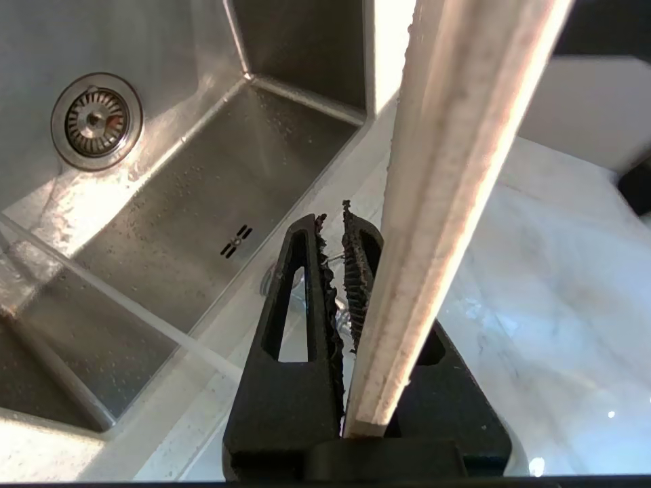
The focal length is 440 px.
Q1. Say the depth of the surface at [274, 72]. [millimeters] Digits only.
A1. 634

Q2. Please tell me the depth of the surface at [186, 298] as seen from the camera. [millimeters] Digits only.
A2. 506

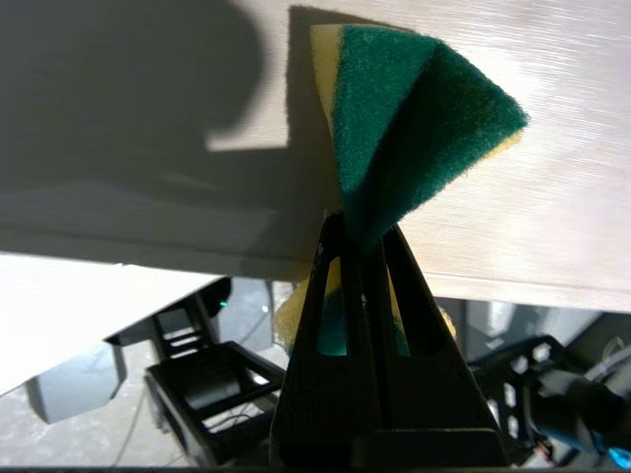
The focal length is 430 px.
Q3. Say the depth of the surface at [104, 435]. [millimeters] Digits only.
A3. 1129

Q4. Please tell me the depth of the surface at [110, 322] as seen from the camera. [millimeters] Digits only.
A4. 275

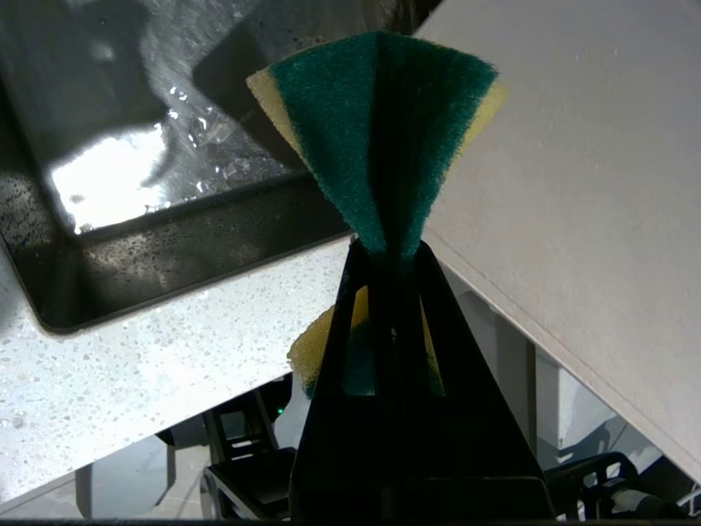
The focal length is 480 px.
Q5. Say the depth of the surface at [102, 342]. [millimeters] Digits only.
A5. 326

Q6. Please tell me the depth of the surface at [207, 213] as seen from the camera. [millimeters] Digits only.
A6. 522

